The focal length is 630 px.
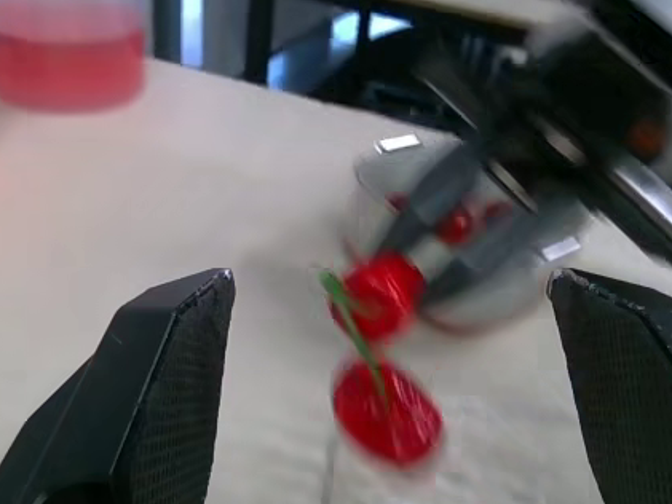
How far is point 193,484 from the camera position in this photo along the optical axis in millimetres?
75

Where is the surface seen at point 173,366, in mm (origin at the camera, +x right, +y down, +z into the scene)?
(-18, 13, 70)

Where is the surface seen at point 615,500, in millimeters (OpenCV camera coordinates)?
(35, 31, 78)

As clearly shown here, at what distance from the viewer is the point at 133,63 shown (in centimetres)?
66.9

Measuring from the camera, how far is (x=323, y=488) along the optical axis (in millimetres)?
319

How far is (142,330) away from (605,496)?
0.202ft

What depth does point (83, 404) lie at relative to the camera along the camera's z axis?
6.3cm

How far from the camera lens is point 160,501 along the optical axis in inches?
2.57

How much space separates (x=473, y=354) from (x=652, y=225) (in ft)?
0.74

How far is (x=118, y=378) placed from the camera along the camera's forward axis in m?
0.07

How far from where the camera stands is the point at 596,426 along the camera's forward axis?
85 millimetres

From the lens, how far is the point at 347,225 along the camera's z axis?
20.81 inches

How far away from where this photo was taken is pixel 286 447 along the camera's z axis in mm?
336

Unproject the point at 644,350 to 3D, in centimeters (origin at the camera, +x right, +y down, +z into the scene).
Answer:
(3.5, 1.1, 7.2)
